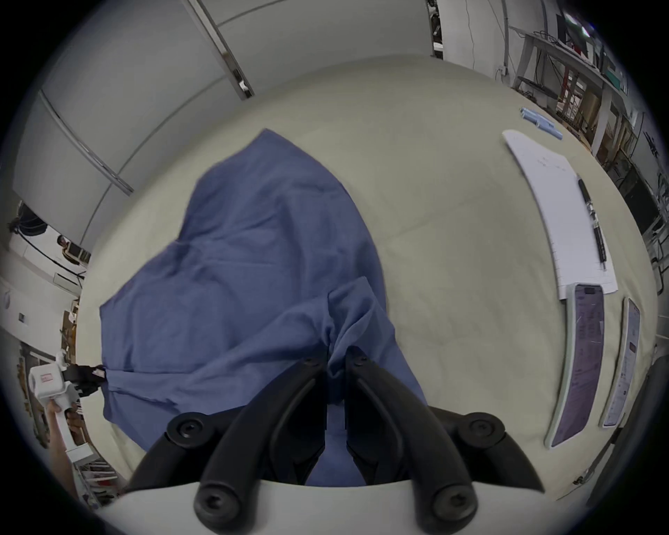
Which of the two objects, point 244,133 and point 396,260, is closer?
point 396,260

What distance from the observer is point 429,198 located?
155 mm

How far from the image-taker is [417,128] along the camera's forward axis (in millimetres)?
196

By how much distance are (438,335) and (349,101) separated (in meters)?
0.364

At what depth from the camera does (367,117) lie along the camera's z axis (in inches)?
8.89

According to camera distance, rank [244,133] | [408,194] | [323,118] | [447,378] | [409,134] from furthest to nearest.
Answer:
[244,133] > [323,118] > [409,134] > [408,194] > [447,378]

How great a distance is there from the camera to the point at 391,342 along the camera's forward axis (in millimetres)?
112

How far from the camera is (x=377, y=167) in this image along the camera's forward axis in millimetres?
181

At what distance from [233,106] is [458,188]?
781mm

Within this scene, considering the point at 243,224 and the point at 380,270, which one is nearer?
the point at 380,270

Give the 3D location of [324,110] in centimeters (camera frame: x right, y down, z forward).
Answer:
(-1.6, -26.4, 26.3)

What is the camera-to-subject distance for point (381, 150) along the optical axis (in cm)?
19.1

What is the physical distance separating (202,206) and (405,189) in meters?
0.218

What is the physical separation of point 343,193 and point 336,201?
0.014 m

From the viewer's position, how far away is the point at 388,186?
0.554ft

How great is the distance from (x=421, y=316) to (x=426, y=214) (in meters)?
0.084

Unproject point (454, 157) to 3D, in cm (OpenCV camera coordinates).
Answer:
(12.9, -11.9, 16.7)

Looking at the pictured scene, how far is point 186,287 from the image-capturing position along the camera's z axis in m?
0.169

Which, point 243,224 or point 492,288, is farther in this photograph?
point 243,224

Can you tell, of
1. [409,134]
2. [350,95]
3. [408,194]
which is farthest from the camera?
[350,95]

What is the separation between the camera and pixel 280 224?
162 millimetres

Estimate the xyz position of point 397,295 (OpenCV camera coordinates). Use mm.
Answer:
(44, 19, 133)

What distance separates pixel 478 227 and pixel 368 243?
99mm
